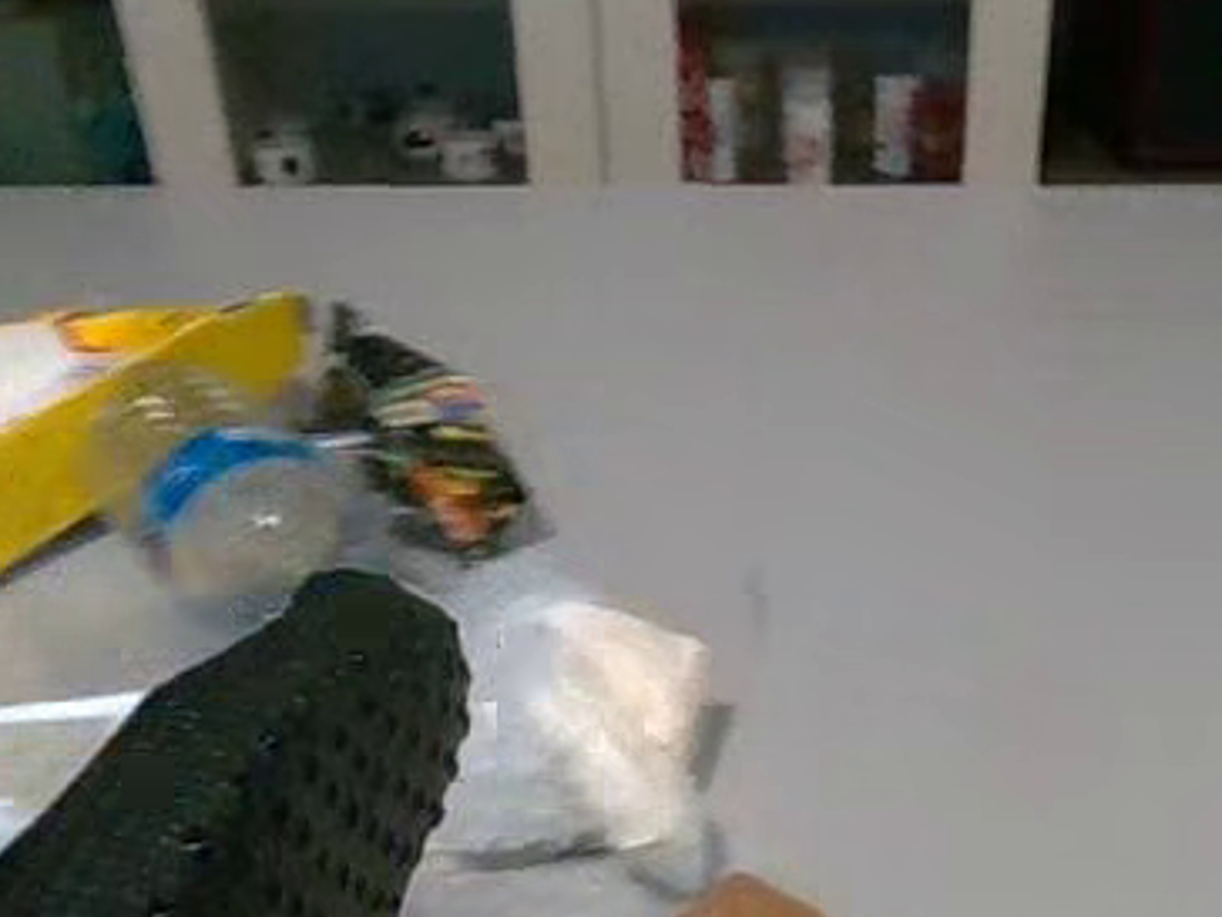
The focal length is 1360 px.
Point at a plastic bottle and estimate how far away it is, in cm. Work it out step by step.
Pixel: (226, 498)
Endpoints: (158, 568), (262, 424)
Apparent span = √((262 − 158)² + (568 − 424)²) = 178 px
Physical span ≈ 4.1 cm
Depth = focal length × physical span ÷ apparent span = 1360 × 4.1 ÷ 178 = 31.3 cm
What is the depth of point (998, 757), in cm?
28.3
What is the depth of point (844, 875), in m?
0.25
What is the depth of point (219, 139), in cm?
108.8
